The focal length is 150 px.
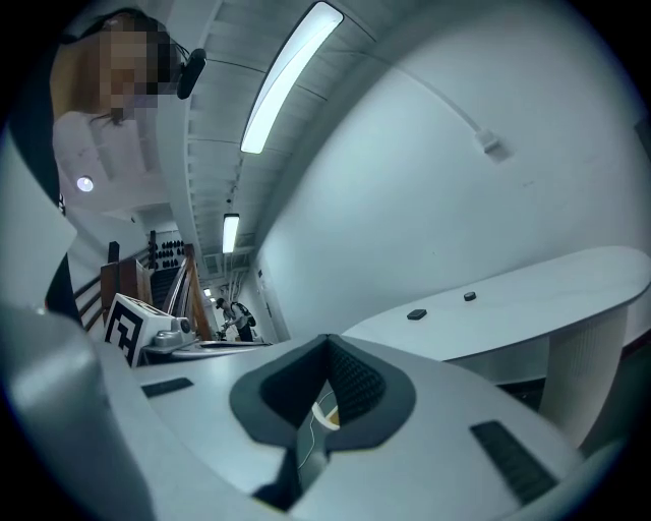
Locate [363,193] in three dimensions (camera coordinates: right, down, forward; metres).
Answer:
(0.243, -0.453, 1.035)

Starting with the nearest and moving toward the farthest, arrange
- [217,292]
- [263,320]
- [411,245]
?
1. [411,245]
2. [263,320]
3. [217,292]

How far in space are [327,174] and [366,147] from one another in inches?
17.44

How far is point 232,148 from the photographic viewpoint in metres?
1.29

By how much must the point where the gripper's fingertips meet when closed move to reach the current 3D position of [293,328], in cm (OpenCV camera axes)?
(-57.3, 109.0, 224.4)

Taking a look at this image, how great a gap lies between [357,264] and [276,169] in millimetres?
1660

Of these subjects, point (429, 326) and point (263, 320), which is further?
point (263, 320)

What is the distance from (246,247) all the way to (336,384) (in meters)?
3.50

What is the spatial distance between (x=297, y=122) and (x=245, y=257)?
3396 mm

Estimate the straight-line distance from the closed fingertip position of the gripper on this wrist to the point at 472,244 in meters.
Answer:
0.86

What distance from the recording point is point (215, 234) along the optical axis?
2.58 m

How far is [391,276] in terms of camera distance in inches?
38.41

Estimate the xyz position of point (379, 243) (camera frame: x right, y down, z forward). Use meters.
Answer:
(0.340, -0.095, 1.005)

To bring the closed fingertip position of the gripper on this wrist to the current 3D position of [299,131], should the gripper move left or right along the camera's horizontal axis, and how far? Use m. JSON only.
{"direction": "left", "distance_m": 0.321}

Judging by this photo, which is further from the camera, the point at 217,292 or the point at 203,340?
the point at 217,292

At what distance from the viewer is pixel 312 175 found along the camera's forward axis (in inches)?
55.99

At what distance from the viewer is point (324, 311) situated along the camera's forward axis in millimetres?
1614

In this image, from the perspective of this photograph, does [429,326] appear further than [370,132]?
No

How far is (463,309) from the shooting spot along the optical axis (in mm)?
441

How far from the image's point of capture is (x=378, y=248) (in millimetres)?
1018

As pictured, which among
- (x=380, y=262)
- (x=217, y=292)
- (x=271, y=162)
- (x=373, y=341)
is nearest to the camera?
(x=373, y=341)

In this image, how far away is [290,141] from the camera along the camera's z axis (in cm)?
151.3

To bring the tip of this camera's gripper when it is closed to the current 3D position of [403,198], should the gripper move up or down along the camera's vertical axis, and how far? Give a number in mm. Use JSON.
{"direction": "up", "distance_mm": 401}

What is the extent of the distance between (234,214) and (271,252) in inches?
35.05

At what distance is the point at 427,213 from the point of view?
0.74 metres

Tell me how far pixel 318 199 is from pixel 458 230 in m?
1.15

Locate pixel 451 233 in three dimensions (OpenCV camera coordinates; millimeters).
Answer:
(621, -124, 665)
